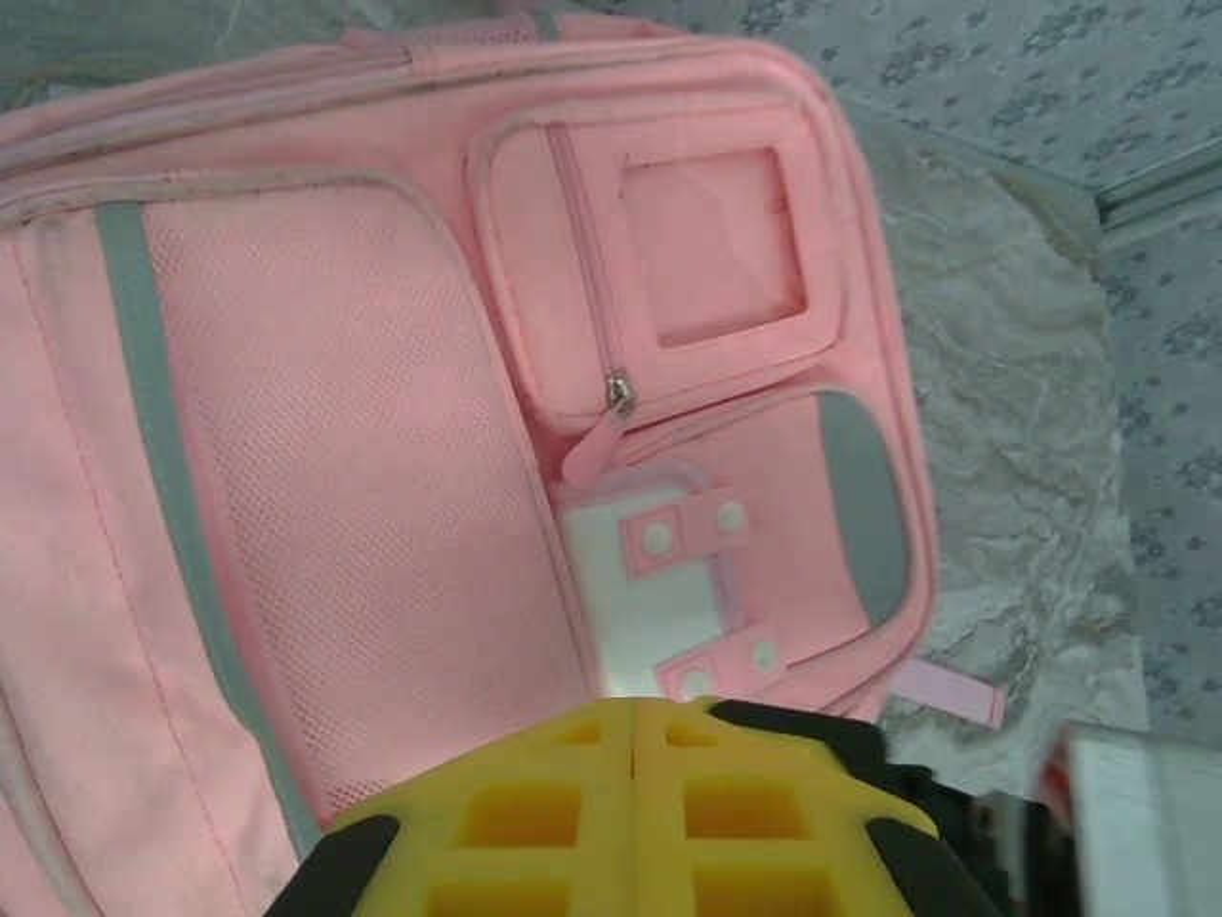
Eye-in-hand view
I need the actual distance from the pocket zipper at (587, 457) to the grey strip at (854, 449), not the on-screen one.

140 mm

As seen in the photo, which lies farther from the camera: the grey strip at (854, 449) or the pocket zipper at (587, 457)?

The grey strip

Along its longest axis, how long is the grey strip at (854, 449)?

106 mm

